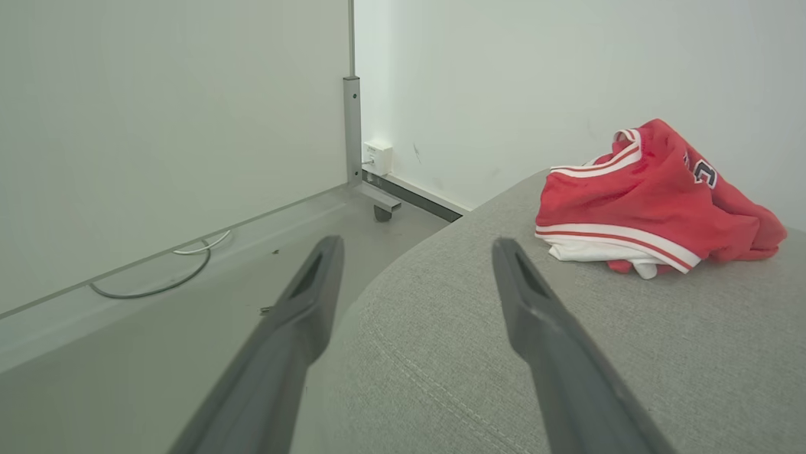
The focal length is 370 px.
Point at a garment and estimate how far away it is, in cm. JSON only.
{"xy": [643, 210], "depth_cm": 31.7}
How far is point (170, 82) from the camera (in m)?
0.66
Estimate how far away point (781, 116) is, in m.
0.54
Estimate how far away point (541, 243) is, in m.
0.39
